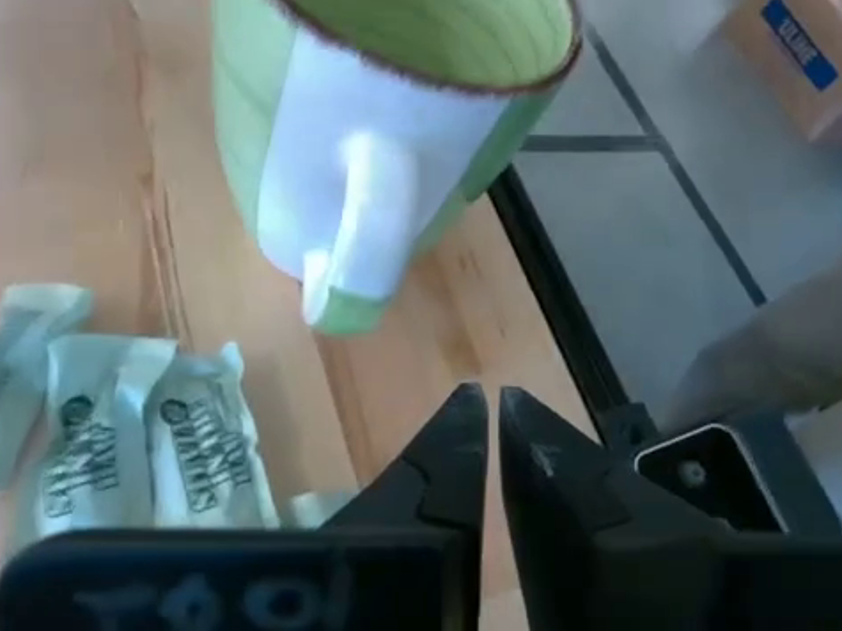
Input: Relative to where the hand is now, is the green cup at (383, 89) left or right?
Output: left
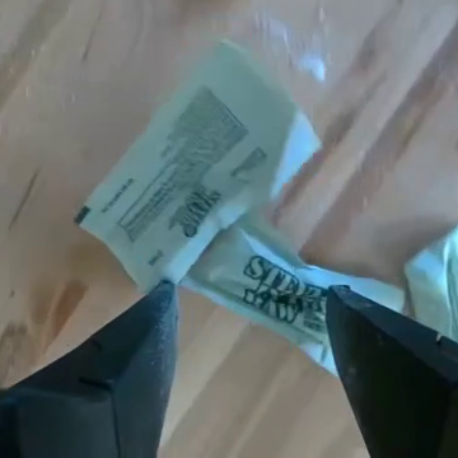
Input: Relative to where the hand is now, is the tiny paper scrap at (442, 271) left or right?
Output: right
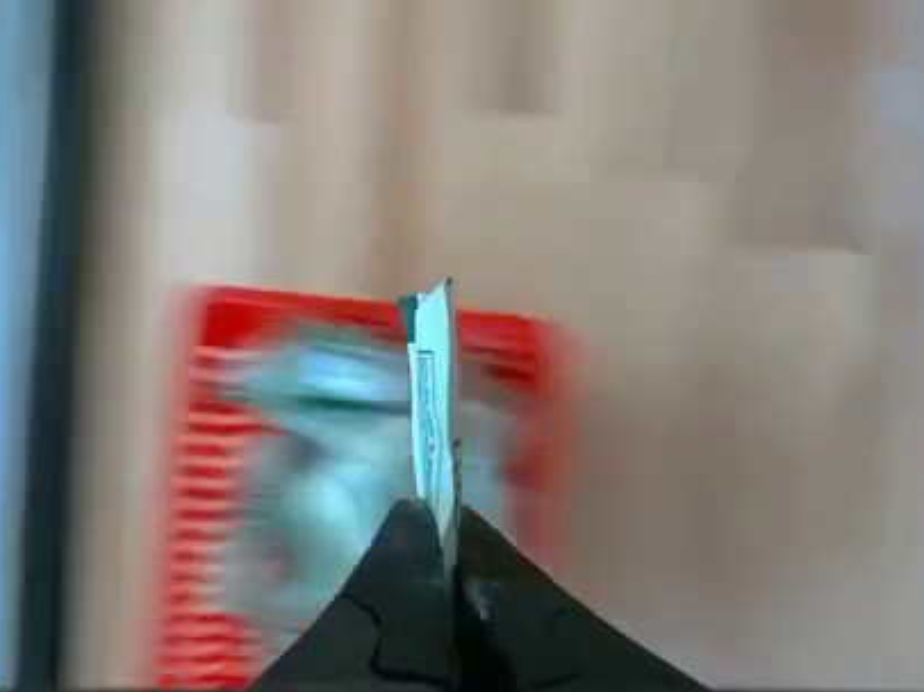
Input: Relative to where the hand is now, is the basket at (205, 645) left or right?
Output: left
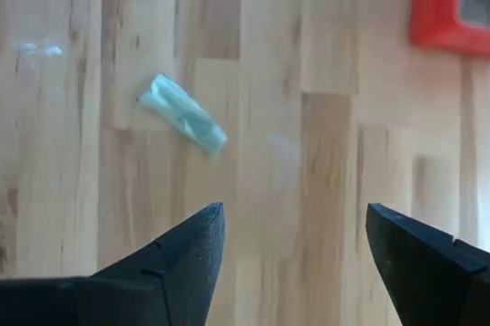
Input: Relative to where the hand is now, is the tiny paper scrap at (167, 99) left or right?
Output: left
